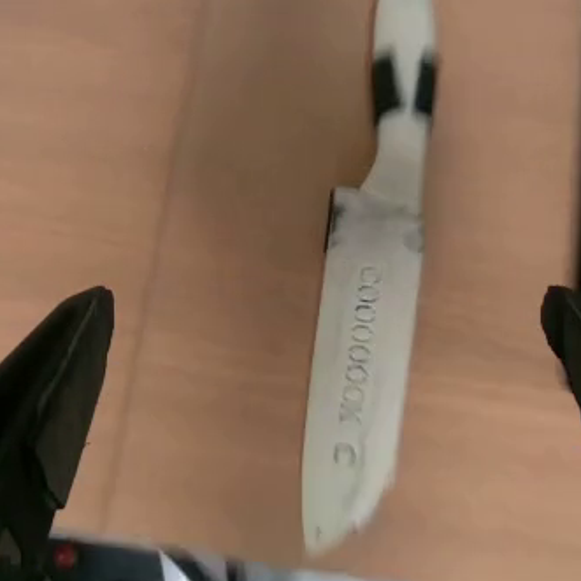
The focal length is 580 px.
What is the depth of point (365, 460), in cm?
26.4
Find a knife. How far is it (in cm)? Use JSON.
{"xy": [365, 332], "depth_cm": 27.1}
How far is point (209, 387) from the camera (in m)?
0.281
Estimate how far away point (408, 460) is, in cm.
27.3
